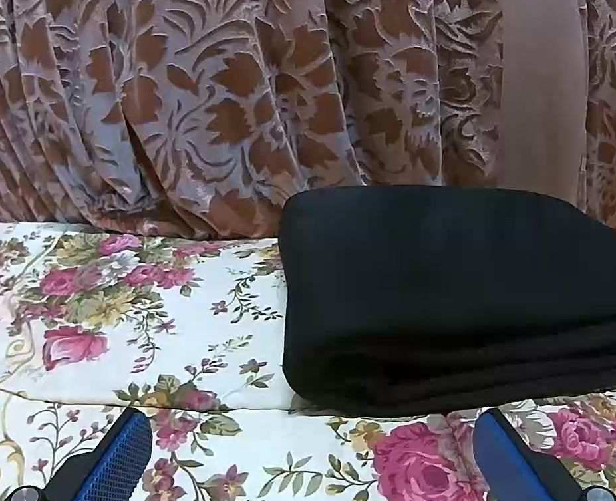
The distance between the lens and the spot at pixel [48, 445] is 16.8 cm.
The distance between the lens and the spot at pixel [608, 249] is 24.7 cm.
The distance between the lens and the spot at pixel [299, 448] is 17.2 cm.
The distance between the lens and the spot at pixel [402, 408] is 19.1 cm.
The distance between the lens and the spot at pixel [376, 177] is 47.4 cm.
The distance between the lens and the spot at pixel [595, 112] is 38.7 cm.
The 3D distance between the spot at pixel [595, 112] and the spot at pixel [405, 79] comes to 24.6 cm.
